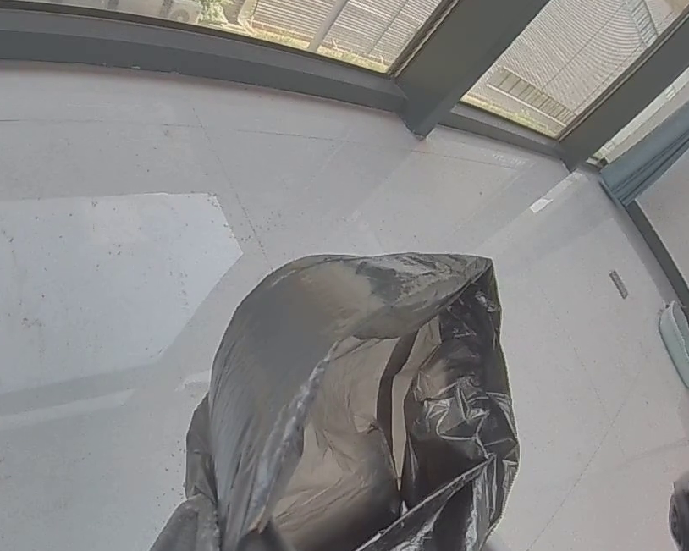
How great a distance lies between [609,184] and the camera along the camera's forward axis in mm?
2676

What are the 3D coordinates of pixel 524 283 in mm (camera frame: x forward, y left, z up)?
(1076, -434, -18)

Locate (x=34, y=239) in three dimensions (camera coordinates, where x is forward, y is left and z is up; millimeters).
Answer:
(386, 322, 40)

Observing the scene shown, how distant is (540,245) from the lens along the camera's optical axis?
1.297 metres

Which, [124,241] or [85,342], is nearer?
[85,342]

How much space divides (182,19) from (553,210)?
139.6 centimetres

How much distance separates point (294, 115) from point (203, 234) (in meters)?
0.401

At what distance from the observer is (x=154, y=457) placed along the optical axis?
14.30 inches

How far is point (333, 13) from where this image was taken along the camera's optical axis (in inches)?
34.46

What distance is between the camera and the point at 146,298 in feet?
1.449

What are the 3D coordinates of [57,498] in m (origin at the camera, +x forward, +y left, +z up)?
(0.288, 0.227, -0.192)

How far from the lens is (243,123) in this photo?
722 mm

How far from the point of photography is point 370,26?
0.966m

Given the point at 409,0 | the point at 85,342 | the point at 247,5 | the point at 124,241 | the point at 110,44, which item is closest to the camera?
the point at 85,342

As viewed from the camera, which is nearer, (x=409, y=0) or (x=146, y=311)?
(x=146, y=311)

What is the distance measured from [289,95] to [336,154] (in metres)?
0.166

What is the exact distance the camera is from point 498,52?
1.006 m

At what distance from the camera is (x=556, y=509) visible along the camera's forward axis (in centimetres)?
72.2

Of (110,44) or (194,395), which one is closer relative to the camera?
(194,395)

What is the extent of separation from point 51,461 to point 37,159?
35.8 cm

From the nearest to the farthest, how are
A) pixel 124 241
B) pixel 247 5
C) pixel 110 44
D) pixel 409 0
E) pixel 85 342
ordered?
pixel 85 342, pixel 124 241, pixel 110 44, pixel 247 5, pixel 409 0

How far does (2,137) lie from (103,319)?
0.914ft

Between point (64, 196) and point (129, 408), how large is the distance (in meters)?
0.261
